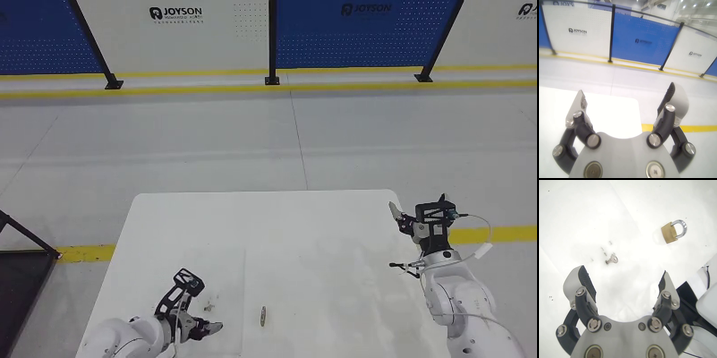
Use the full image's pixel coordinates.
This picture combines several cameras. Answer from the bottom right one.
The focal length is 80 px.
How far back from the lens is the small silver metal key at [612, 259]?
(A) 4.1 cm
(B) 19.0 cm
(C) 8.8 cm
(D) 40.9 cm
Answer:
B
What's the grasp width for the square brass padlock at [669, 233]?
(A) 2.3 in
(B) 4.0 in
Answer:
A
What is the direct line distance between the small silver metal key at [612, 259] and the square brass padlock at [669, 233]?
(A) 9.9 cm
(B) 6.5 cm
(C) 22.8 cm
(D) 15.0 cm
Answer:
D
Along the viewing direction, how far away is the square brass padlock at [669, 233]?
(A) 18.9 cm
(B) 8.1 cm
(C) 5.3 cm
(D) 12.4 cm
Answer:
A
